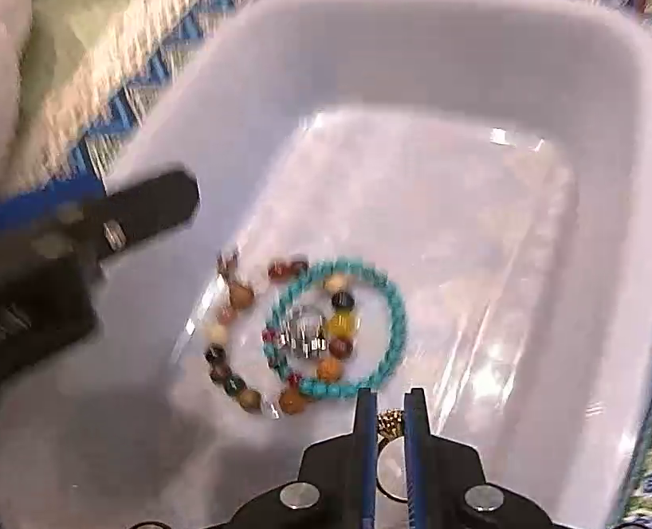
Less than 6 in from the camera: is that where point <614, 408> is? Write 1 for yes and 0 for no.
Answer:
1
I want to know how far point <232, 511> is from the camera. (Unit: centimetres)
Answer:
~18.9 cm
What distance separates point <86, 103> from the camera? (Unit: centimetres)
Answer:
~25.2 cm
